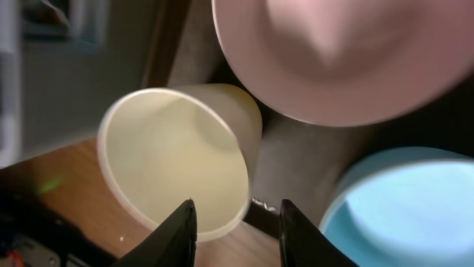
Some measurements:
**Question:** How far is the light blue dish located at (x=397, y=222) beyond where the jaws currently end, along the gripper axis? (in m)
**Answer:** ~0.060 m

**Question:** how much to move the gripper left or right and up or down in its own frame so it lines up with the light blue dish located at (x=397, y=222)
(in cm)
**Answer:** 11.9 cm right, then 6.2 cm down

